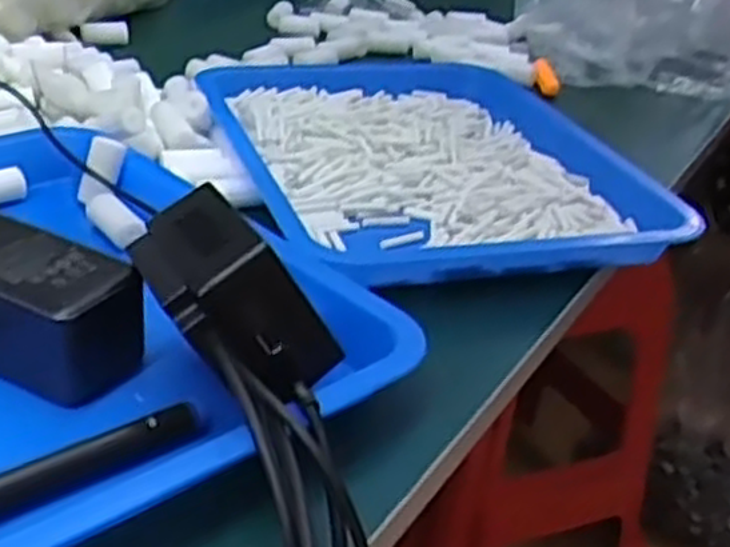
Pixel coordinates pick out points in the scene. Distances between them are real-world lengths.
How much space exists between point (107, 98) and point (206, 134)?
7.4 cm

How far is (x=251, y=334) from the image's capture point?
386 millimetres

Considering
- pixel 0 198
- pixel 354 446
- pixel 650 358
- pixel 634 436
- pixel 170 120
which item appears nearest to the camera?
pixel 354 446

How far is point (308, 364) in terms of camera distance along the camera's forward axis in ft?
1.319

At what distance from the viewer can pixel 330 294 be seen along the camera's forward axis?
1.532 ft

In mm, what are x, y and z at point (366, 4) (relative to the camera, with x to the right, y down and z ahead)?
(1, -286, 1029)

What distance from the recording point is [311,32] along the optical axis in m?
0.936

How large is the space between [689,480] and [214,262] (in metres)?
1.230

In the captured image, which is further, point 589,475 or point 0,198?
point 589,475

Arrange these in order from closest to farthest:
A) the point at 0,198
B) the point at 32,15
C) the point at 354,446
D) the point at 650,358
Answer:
the point at 354,446
the point at 0,198
the point at 32,15
the point at 650,358

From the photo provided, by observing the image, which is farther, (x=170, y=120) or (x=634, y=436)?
(x=634, y=436)

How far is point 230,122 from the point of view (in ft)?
2.171

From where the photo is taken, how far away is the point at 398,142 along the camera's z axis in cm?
68.3

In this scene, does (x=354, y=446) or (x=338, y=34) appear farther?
(x=338, y=34)

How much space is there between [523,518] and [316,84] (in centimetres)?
113.2

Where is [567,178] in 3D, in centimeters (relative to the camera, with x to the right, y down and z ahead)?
(13.9, -6.6, 66.8)

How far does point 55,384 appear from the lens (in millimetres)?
417

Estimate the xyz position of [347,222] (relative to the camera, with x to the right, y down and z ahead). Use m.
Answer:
(-0.011, -0.032, 0.595)

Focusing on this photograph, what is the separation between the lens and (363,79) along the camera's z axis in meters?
0.809

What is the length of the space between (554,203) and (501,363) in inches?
6.49

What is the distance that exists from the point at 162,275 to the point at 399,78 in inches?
18.73

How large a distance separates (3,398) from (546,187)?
372 mm

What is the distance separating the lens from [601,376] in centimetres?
144.5
